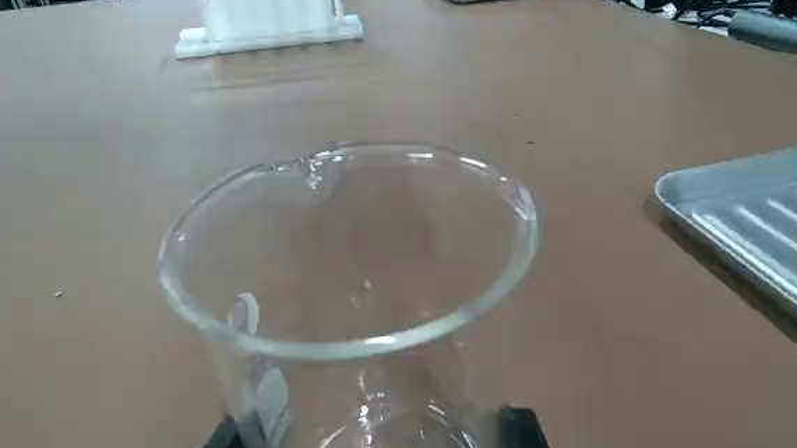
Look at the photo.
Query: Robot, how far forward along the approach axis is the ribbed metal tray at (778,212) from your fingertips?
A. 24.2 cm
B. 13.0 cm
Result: B. 13.0 cm
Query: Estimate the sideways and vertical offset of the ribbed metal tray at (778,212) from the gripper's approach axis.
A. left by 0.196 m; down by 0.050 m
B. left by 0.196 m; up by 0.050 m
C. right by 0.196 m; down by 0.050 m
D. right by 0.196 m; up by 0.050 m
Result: D. right by 0.196 m; up by 0.050 m
